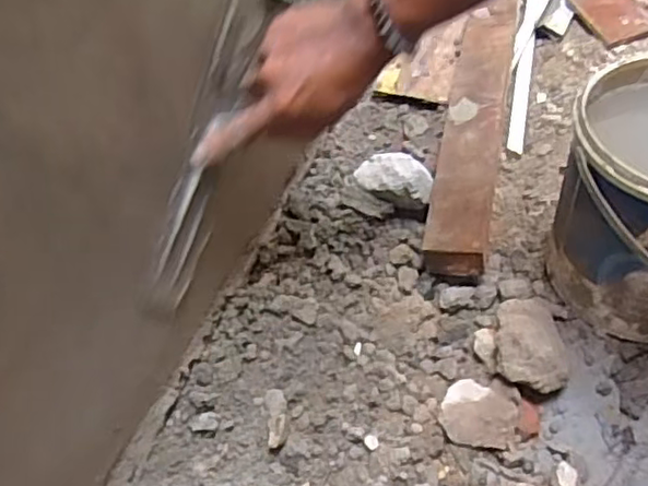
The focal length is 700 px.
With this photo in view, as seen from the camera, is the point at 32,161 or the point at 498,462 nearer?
the point at 32,161

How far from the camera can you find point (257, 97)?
531 millimetres

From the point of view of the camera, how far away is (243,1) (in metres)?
0.543

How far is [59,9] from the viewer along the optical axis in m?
0.377

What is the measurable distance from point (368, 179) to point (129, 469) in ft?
1.145

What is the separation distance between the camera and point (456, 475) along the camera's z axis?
1.852 feet

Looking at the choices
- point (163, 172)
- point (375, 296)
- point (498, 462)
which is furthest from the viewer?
point (375, 296)

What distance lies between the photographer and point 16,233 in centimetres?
38.3

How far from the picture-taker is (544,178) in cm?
75.1

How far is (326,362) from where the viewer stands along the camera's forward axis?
0.628m

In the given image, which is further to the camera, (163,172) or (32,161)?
(163,172)

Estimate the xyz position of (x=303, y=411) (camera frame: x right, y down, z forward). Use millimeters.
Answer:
(-17, 147, 609)

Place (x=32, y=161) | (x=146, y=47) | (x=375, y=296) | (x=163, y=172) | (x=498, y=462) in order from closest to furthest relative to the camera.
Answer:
(x=32, y=161)
(x=146, y=47)
(x=163, y=172)
(x=498, y=462)
(x=375, y=296)

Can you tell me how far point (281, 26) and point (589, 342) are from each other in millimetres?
389

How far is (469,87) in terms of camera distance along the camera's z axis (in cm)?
76.1

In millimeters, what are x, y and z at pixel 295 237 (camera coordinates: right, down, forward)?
(-27, -5, 710)

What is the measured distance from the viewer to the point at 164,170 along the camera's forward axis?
1.663ft

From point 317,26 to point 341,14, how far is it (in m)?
0.021

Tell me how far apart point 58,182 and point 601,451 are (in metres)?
0.469

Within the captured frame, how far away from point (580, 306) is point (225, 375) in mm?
330

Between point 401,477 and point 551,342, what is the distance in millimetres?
171

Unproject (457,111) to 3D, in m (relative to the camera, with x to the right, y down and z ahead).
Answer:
(0.144, -0.140, 0.744)

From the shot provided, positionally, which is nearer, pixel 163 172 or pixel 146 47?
pixel 146 47
